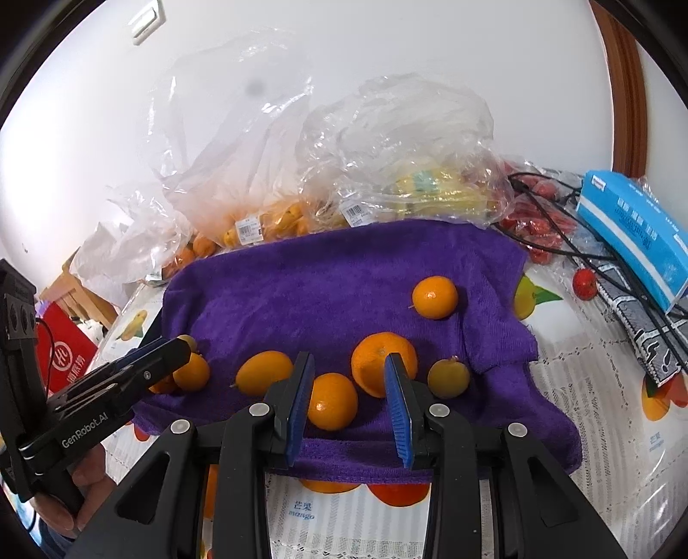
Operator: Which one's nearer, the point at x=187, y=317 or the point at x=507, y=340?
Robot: the point at x=507, y=340
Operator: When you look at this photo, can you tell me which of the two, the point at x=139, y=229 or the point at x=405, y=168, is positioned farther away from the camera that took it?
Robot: the point at x=139, y=229
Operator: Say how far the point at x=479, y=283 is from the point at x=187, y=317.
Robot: 0.295m
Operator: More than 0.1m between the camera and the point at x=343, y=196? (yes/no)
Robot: yes
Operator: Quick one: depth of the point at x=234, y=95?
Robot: 0.204m
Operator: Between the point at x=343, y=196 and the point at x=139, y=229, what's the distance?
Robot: 0.301m
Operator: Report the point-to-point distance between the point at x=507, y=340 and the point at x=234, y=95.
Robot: 0.324m
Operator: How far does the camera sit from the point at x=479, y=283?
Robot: 0.168m
